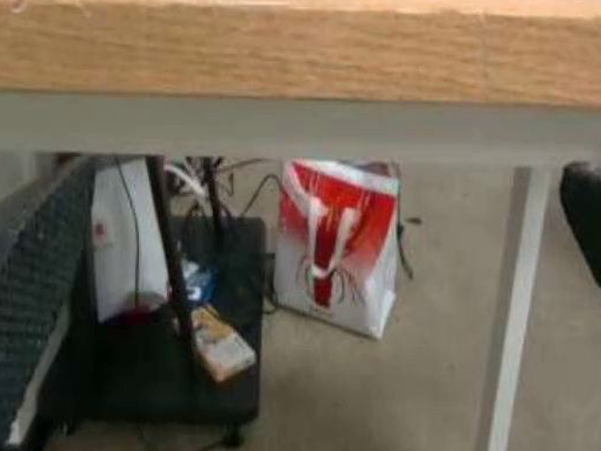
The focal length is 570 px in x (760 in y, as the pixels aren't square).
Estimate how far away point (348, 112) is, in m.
0.163
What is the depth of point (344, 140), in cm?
16.9
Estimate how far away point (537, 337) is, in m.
1.425
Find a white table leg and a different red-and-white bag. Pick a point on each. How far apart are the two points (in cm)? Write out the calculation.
White table leg: pixel (491, 449), depth ~ 88.3 cm
Different red-and-white bag: pixel (335, 248), depth ~ 137.0 cm
Offset in the image plane ~ 26.0 cm
Depth offset = 137.0 - 88.3 = 48.7 cm
Straight-line distance = sqrt(offset in the image plane**2 + depth offset**2) = sqrt(26.0**2 + 48.7**2) = 55.2 cm
